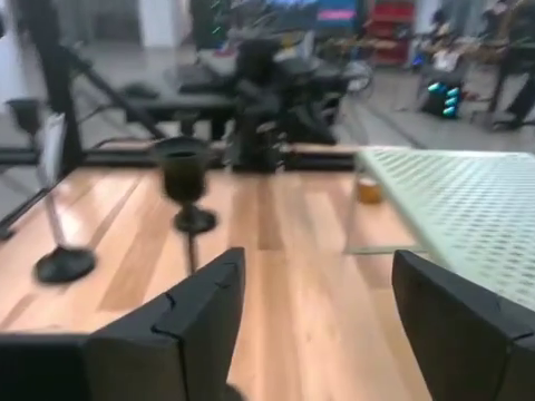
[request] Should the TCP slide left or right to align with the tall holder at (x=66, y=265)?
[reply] left
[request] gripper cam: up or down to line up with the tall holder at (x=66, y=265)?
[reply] down
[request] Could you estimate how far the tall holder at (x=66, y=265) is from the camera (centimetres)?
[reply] 42.6
